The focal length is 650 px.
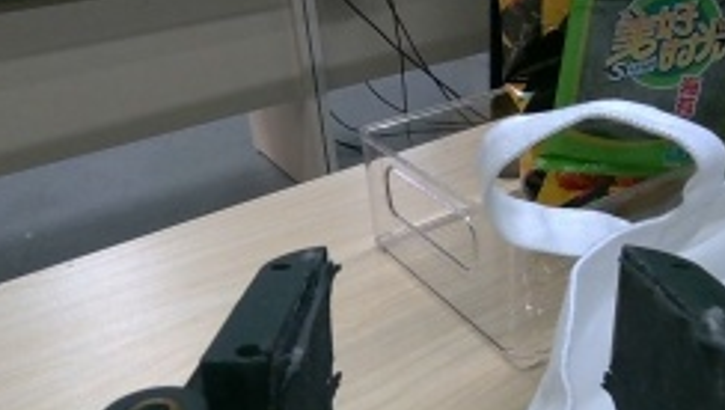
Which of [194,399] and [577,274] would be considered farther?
[577,274]

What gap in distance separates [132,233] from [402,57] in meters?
0.87

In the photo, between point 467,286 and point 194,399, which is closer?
point 194,399

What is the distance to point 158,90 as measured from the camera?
1514 mm

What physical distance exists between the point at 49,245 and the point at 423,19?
1.17m

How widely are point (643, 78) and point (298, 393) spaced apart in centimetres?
30.1

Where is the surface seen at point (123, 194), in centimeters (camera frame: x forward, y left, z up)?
(203.4, 71.8, 2.7)

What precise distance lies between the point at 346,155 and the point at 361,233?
168.5 cm

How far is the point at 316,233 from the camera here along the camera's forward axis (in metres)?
0.44

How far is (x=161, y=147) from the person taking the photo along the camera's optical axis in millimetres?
2339

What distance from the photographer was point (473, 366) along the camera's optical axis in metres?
0.31

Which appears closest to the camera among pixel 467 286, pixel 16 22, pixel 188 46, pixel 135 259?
pixel 467 286

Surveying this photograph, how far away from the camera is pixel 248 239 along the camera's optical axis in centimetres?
44.0

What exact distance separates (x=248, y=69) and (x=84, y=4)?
14.46 inches

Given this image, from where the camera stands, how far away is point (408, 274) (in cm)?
38.3

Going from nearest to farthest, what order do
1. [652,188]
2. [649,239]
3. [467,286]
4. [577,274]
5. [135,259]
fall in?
1. [577,274]
2. [649,239]
3. [652,188]
4. [467,286]
5. [135,259]

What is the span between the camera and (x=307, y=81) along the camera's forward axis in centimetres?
168.0

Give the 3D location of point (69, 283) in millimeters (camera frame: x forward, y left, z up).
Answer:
(414, 180, -50)

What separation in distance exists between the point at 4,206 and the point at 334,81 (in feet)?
3.61

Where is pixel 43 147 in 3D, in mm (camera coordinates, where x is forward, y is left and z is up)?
(1440, 671, 119)

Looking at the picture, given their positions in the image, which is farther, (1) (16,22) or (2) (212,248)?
(1) (16,22)

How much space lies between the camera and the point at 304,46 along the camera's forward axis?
5.352ft

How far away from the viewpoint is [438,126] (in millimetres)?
424
